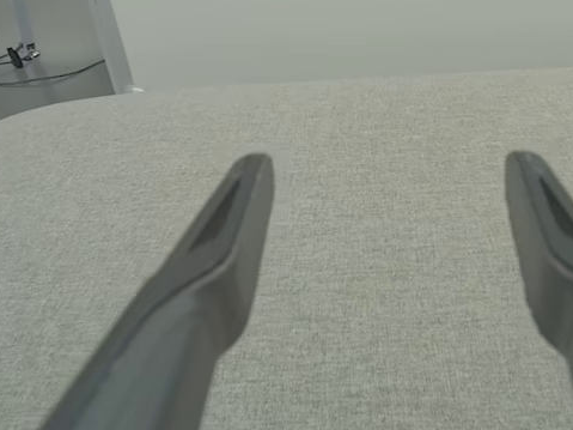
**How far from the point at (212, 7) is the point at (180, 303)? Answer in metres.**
0.688 metres

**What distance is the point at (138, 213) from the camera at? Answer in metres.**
0.356 metres

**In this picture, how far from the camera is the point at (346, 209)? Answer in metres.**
0.327 metres

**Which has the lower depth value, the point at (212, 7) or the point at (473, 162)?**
the point at (473, 162)

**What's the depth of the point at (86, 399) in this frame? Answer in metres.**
0.067 metres

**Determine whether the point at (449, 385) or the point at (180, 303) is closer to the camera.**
the point at (180, 303)

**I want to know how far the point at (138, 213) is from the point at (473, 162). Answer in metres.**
0.201 metres

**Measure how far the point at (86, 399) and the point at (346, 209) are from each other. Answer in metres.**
0.267 metres

